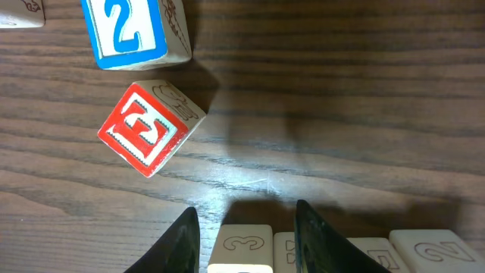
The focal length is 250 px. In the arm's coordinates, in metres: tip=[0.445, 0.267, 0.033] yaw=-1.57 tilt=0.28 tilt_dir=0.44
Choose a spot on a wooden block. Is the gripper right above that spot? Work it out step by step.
Wooden block: pixel (243, 247)
Going straight down, the gripper lands at: (248, 188)
Error right in the image ≈ -0.001 m
Error up in the image ≈ -0.024 m
Image right, in the arm's axes = (cos(yaw), sin(yaw)) = (cos(-1.57), sin(-1.57)) = (0.001, -1.000)
Image up, in the arm's axes = (-sin(yaw), cos(yaw)) = (1.000, 0.001)
Move = error right × image right + error up × image up = -0.001 × (0.001, -1.000) + (-0.024) × (1.000, 0.001) = (-0.024, 0.001) m
Target = tip + move = (0.445, 0.267) + (-0.024, 0.001) = (0.421, 0.268) m
Length of the move = √((-0.024)² + 0.001²) = 0.024 m
Lined up (within 0.02 m)? 0.024 ≥ 0.02, so no
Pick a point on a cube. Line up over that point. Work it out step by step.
Cube: pixel (14, 15)
Going straight down, the gripper lands at: (248, 188)
Error right in the image ≈ -0.104 m
Error up in the image ≈ 0.084 m
Image right, in the arm's axes = (cos(yaw), sin(yaw)) = (cos(-1.57), sin(-1.57)) = (0.001, -1.000)
Image up, in the arm's axes = (-sin(yaw), cos(yaw)) = (1.000, 0.001)
Move = error right × image right + error up × image up = -0.104 × (0.001, -1.000) + 0.084 × (1.000, 0.001) = (0.084, 0.104) m
Target = tip + move = (0.445, 0.267) + (0.084, 0.104) = (0.529, 0.371) m
Length of the move = √(0.084² + 0.104²) = 0.134 m
Lined up before the move (within 0.02 m)? 0.134 ≥ 0.02, so no
